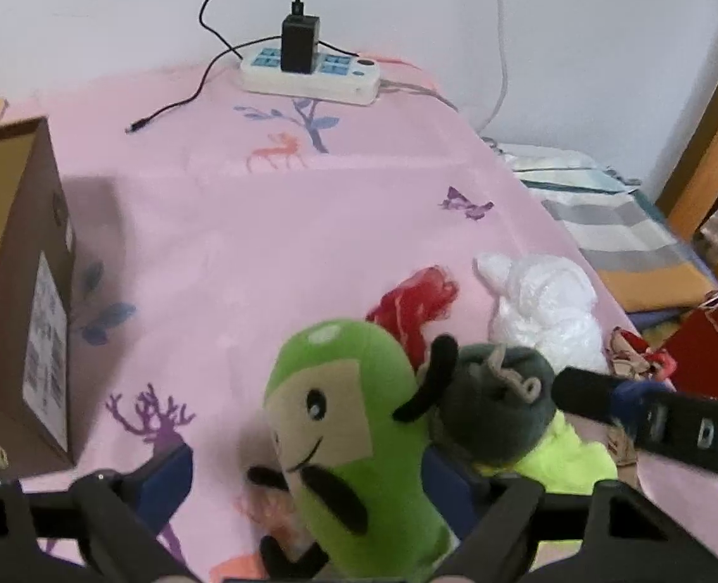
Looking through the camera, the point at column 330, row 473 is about 0.17 m away.
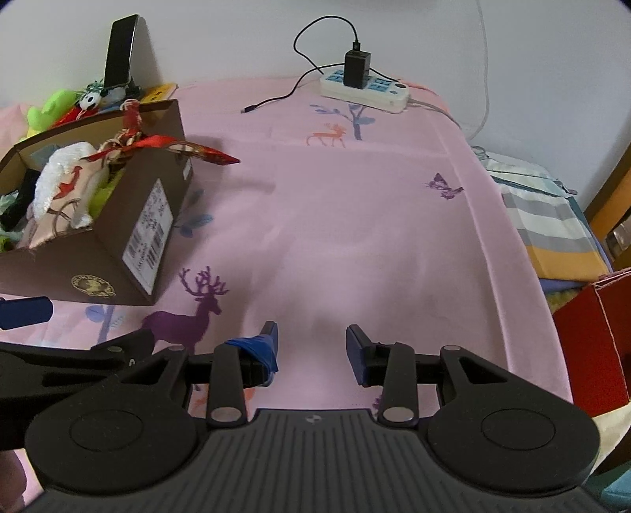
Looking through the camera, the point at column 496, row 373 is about 0.07 m away.
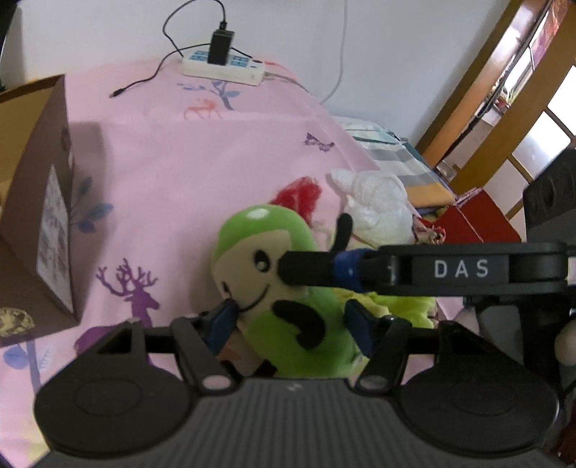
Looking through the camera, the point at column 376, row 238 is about 0.26 m away.
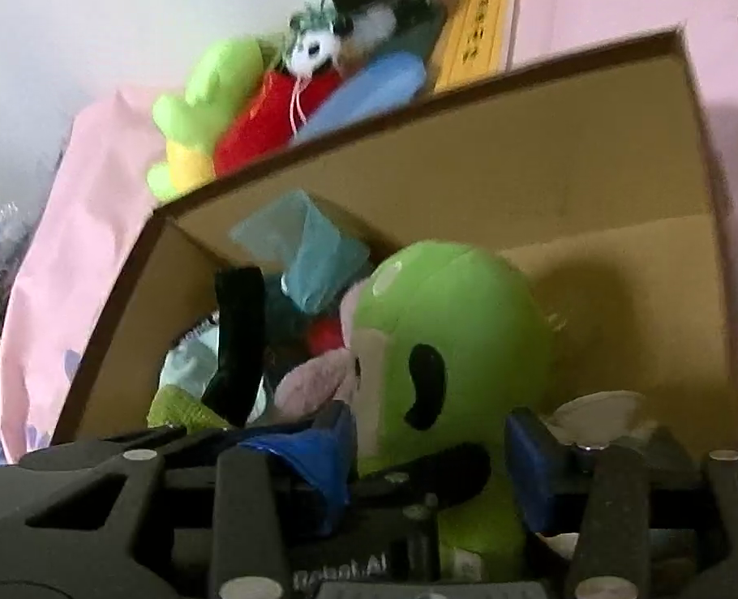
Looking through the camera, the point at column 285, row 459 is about 0.10 m away.
